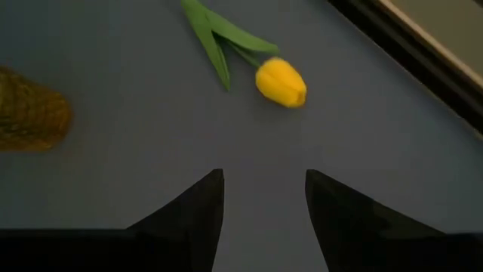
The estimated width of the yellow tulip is 3 centimeters.
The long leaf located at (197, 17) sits 23 centimeters from the camera.
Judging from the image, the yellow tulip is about 5 centimeters long.
